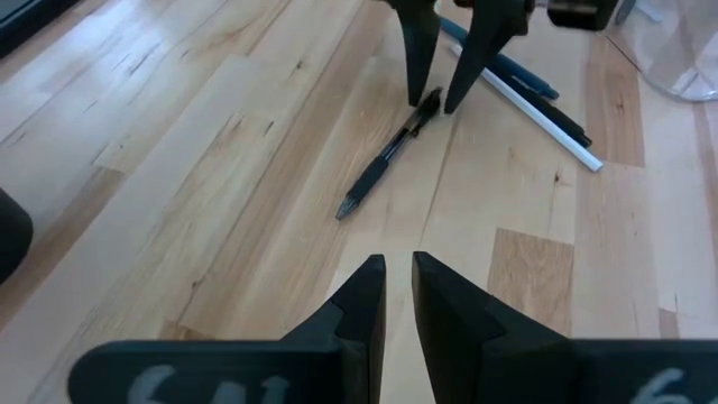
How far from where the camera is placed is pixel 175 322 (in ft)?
0.685

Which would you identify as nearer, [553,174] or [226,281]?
[226,281]

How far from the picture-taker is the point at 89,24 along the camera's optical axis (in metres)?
0.388

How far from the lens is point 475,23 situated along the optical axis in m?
0.229

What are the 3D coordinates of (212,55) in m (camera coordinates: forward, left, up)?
(0.344, 0.143, 0.143)

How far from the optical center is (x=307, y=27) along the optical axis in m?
0.360

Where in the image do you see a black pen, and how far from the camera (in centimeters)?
(388, 159), 26.0 centimeters

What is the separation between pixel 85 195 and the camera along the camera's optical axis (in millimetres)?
263

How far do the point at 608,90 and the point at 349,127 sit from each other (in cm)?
21.0

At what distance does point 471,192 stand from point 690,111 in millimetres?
186

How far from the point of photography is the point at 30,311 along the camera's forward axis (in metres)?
0.218

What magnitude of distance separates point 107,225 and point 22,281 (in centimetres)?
5.6

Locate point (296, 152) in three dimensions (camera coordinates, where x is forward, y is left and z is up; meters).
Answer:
(0.273, 0.049, 0.040)

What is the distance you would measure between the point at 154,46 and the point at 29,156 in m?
0.151

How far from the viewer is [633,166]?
0.814 feet

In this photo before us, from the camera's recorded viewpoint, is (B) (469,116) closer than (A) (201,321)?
No

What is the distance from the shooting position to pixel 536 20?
1.128 ft
